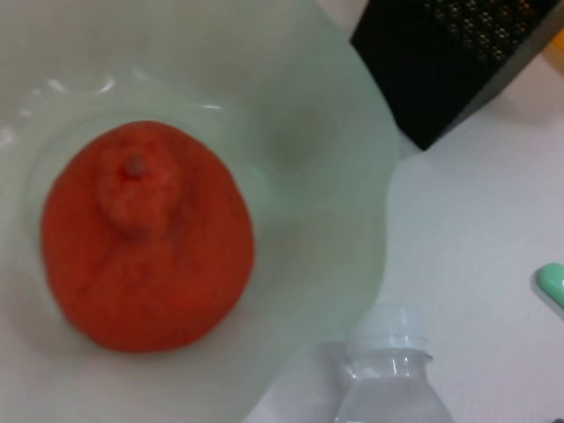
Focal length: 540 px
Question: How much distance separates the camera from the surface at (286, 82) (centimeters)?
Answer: About 25.7 centimeters.

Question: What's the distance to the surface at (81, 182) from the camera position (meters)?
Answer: About 0.191 meters.

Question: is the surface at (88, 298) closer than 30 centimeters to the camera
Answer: Yes.

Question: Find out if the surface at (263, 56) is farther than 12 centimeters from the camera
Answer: Yes.

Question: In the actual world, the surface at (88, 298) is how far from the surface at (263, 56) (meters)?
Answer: About 0.140 meters.

